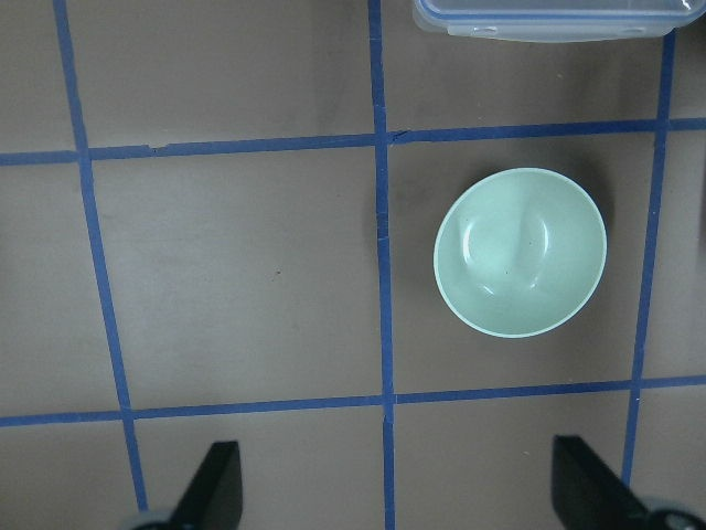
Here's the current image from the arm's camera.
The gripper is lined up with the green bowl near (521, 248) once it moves 0.132 m right and 0.040 m up.
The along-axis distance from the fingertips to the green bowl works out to 0.294 m.
